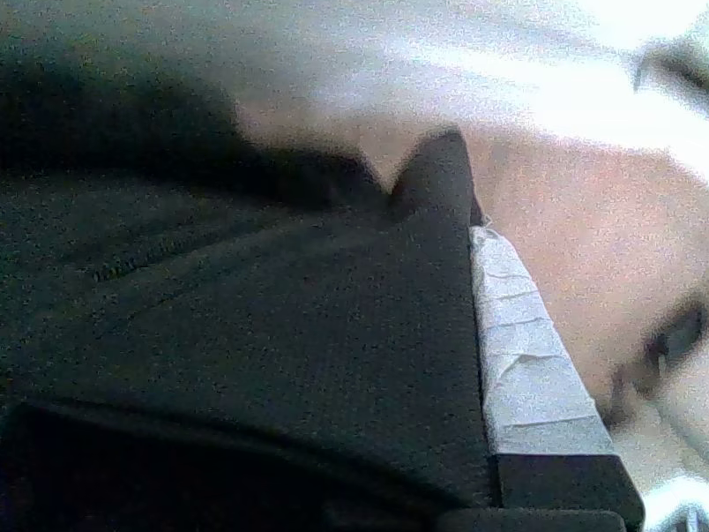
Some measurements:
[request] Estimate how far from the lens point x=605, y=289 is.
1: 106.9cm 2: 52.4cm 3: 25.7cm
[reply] 1
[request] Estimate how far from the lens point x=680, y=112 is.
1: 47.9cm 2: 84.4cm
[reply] 1
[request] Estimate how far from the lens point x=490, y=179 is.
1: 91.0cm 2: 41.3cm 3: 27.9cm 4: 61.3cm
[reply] 4
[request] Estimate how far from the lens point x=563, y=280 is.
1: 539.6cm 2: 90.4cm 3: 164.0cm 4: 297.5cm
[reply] 2
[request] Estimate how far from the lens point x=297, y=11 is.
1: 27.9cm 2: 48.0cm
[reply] 1
